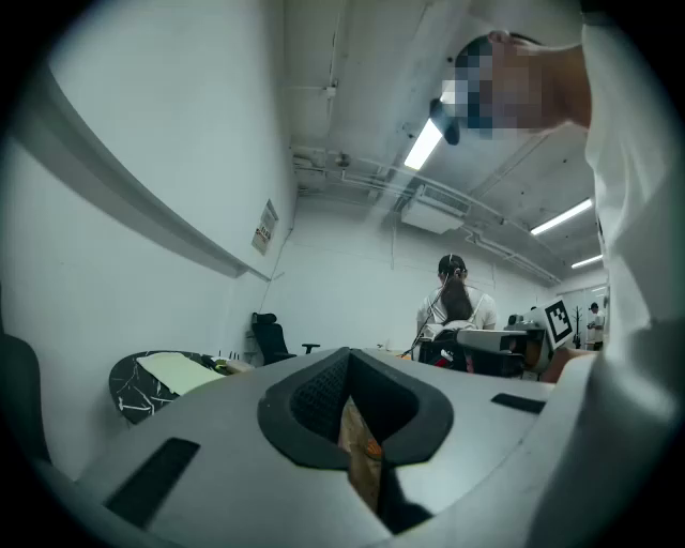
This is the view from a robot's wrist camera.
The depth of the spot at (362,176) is 2229mm.
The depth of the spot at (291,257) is 2401mm.
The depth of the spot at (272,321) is 2001mm.
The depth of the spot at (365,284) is 2476mm.
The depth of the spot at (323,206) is 2737mm.
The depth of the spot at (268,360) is 1523mm.
